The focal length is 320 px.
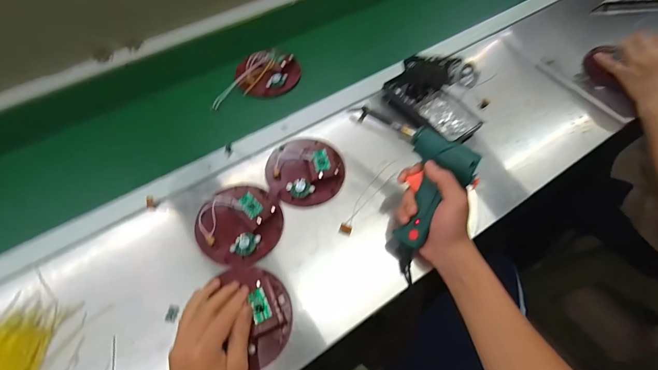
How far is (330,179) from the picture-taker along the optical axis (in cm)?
48.2

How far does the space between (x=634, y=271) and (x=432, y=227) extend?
67.4 cm

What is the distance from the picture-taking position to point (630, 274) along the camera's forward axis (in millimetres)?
751

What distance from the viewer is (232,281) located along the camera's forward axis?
1.348 ft

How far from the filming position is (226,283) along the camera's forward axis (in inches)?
16.09

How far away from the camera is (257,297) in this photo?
0.392m

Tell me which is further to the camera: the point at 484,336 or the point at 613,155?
the point at 613,155

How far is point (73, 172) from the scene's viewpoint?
0.850 m

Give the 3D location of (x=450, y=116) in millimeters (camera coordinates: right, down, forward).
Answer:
(207, -117, 548)

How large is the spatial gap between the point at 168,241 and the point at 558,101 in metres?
0.720

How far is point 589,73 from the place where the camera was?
25.32 inches

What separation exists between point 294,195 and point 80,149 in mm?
682

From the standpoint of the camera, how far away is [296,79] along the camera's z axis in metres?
0.622

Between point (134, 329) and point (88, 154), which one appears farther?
point (88, 154)

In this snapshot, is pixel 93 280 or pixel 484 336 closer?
pixel 484 336

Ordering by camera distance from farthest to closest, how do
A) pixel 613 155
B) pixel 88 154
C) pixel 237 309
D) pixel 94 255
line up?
pixel 88 154 → pixel 613 155 → pixel 94 255 → pixel 237 309

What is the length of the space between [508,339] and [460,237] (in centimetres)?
11.7

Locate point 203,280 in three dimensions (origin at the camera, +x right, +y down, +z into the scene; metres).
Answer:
(-0.168, 0.128, 0.433)

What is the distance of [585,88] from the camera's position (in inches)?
25.46

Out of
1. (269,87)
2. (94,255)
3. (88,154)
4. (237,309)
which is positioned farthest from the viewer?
(88,154)

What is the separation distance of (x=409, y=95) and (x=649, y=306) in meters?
0.781

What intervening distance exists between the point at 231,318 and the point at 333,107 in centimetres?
39.1

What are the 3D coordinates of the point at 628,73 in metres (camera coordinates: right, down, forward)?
(0.539, -0.201, 0.578)
